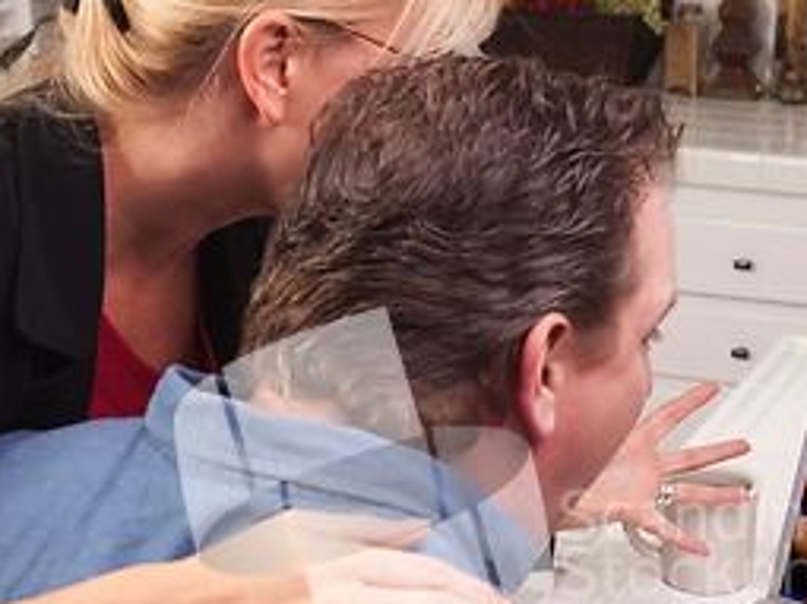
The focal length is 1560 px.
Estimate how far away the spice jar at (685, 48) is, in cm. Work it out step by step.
Edges: (686, 2), (680, 94)
Physical size ~ 21.5 cm
Size in pixels = sqrt((686 - 680)**2 + (94 - 2)**2) = 92 px
Distance from the camera = focal length * physical size / size in pixels = 1560 * 21.5 / 92 = 364.6 cm
